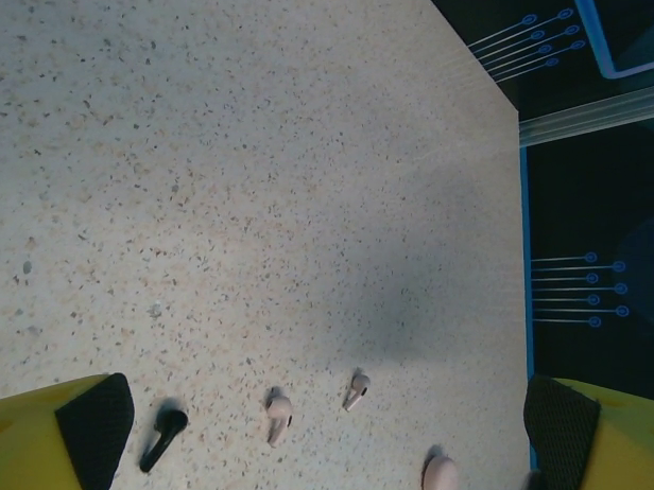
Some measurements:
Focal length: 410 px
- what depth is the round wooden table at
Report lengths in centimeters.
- not in this picture
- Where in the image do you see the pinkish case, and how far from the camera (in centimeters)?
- (440, 479), 40.5 cm
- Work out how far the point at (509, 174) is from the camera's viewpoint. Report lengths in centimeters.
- around 69.8 cm
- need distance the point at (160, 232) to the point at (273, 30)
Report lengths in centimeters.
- around 18.4 cm
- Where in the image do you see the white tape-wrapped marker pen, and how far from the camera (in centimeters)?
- white tape-wrapped marker pen not found
